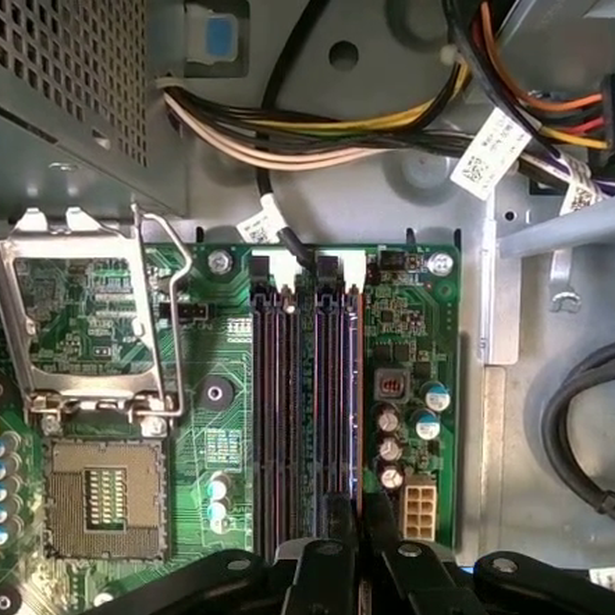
**Can you tell how far the motherboard located at (223, 419) is from the camera? Round it.**
Roughly 18 cm.

**In this picture, how far from the camera is the open CPU socket located at (103, 493)? Round it.**
Maybe 19 cm.

**Teleop here, how wide is the open CPU socket located at (103, 493) so I can set the jaws? Round it.**
Just about 4 cm.

**I need the actual distance from the open CPU socket located at (103, 493) to the motherboard located at (223, 419), not the on-screen one. Round it.**
roughly 5 cm

